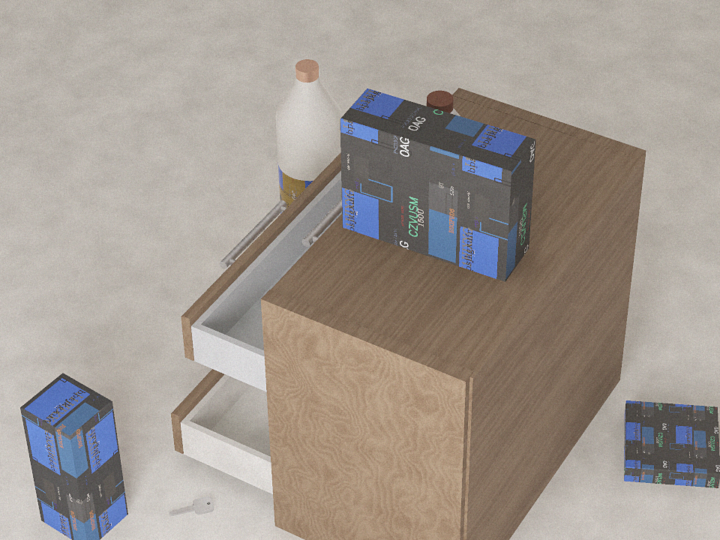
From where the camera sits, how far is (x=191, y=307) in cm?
215.9

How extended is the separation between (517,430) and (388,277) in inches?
9.45

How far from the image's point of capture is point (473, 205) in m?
1.98

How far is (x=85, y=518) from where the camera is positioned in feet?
7.20

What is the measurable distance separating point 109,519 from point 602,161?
2.371 feet

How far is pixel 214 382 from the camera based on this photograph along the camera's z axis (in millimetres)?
2326

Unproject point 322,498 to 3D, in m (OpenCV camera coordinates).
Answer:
(-0.044, 0.264, 2.168)

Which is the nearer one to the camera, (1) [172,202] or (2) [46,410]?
(2) [46,410]

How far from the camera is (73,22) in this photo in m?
3.07

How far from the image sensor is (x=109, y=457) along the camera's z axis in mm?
2182

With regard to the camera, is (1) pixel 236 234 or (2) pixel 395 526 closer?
(2) pixel 395 526

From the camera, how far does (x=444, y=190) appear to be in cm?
198.6

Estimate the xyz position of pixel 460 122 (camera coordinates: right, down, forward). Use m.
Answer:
(0.107, -0.156, 1.988)

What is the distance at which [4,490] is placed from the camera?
230.2cm

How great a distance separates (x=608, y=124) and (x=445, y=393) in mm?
1011

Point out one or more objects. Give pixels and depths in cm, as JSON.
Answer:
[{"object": "box", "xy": [436, 183], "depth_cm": 198.5}]

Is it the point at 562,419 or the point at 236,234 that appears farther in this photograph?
the point at 236,234

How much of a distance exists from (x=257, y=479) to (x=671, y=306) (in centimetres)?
64.3
